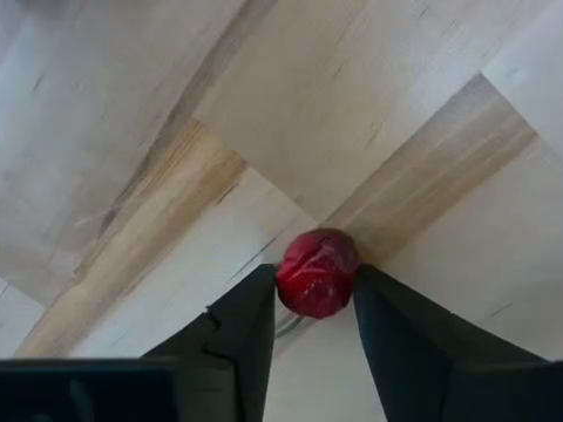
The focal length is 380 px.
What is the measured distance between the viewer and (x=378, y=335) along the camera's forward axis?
8.6 centimetres

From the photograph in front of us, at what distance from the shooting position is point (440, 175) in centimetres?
9.4

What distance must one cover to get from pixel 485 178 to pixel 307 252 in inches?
1.87

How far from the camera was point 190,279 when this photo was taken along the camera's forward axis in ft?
0.371

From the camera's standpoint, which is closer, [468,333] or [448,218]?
[468,333]

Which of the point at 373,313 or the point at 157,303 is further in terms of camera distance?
the point at 157,303

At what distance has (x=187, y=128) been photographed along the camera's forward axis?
0.312 feet

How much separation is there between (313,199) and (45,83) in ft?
0.240

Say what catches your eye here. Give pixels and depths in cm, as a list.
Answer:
- small dark red berry [316,272]: 9.2 cm

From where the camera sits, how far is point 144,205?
105mm

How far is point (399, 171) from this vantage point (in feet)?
0.311

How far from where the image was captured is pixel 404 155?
0.093 metres

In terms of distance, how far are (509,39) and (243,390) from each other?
0.089 m

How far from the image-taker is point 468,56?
0.273 feet

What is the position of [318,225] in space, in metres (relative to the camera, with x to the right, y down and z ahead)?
(0.010, 0.004, 0.102)

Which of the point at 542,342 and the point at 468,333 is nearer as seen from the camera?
the point at 468,333

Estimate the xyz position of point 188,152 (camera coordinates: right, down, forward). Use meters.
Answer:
(-0.024, -0.015, 0.098)
